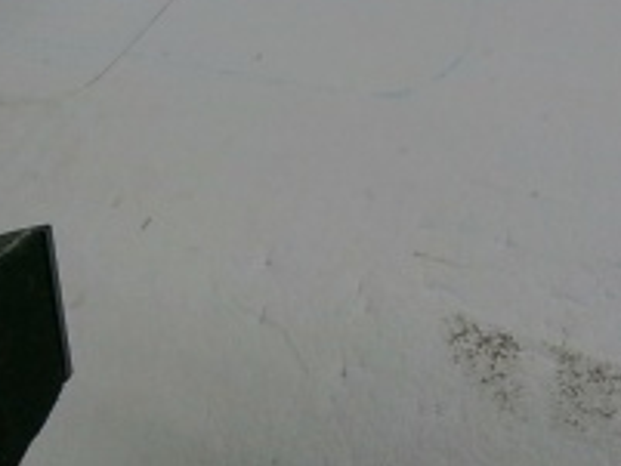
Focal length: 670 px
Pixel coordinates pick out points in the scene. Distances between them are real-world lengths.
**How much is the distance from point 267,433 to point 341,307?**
Around 4.0 centimeters.

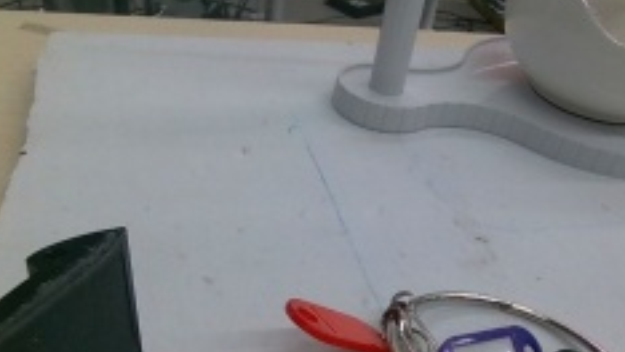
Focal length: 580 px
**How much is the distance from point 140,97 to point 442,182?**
Around 16.8 centimeters.

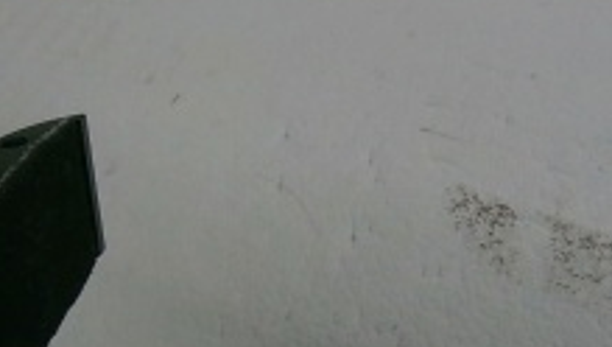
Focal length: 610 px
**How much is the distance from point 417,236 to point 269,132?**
Around 5.8 centimeters.

